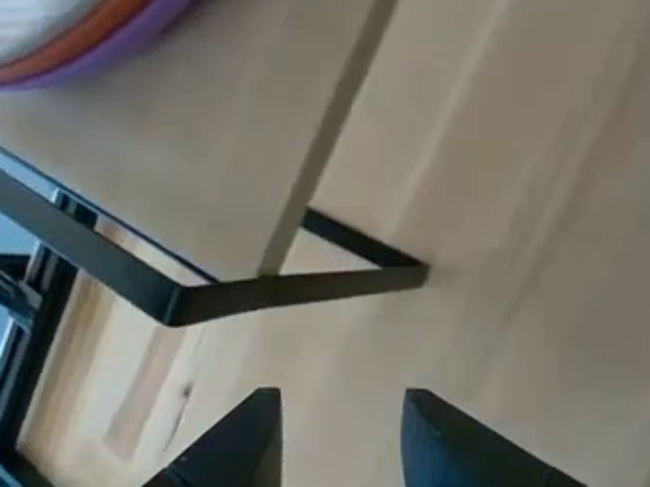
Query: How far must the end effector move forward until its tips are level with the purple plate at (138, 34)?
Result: 3.5 inches
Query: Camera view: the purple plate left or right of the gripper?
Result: left
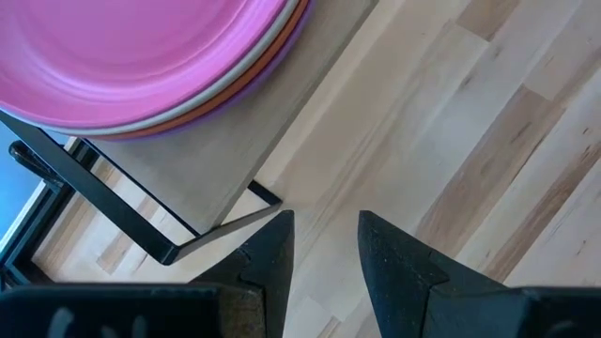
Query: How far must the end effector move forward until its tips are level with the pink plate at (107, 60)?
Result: 2.1 inches
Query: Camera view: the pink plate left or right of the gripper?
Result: left
